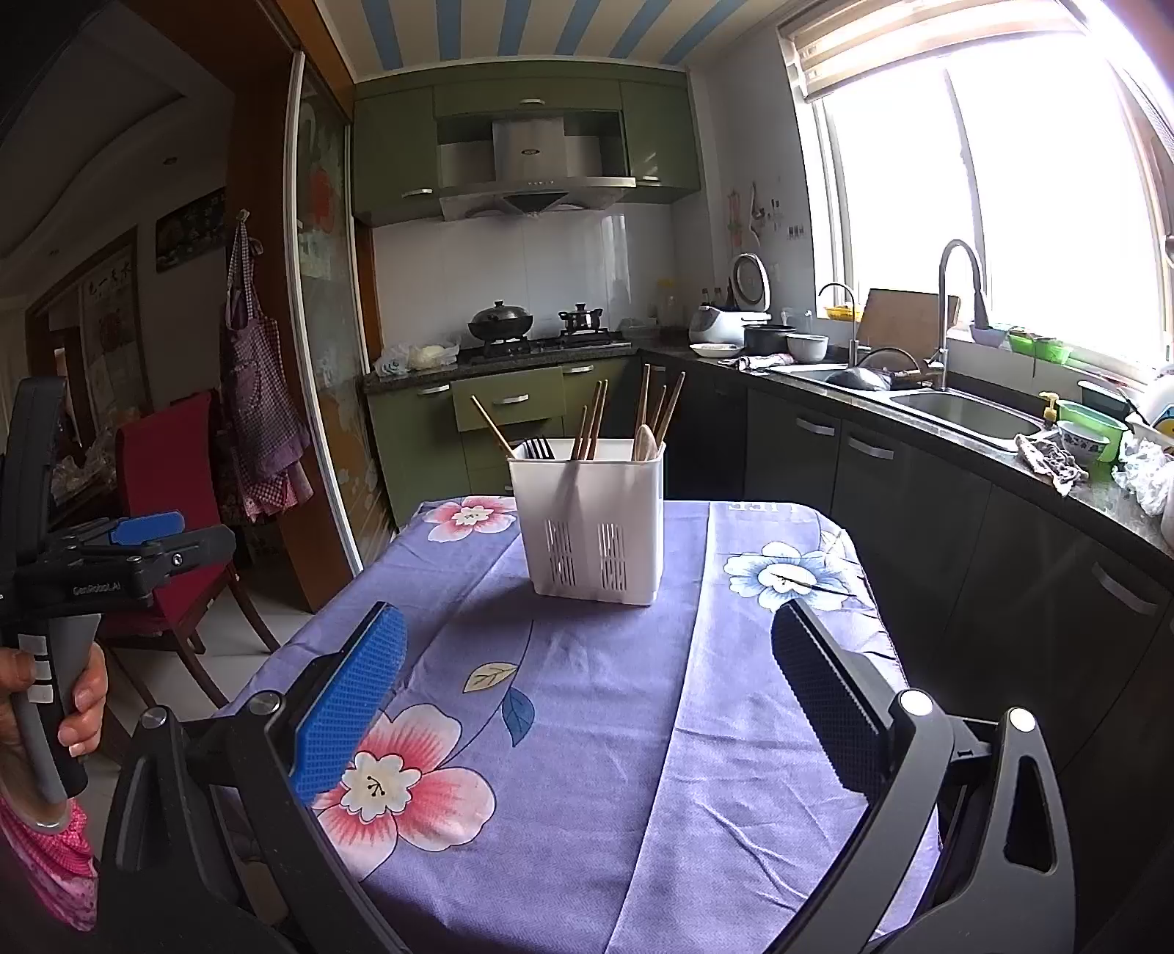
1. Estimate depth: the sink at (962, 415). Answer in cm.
approximately 88.4 centimeters
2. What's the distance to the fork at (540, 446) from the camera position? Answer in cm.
approximately 46.9 centimeters
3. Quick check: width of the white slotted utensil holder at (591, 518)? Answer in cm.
approximately 14.3 centimeters
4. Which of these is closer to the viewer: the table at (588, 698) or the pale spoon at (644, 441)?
the table
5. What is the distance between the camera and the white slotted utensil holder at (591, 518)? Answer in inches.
approximately 16.8 inches
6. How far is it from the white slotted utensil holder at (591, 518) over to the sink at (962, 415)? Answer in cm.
approximately 112.8 centimeters
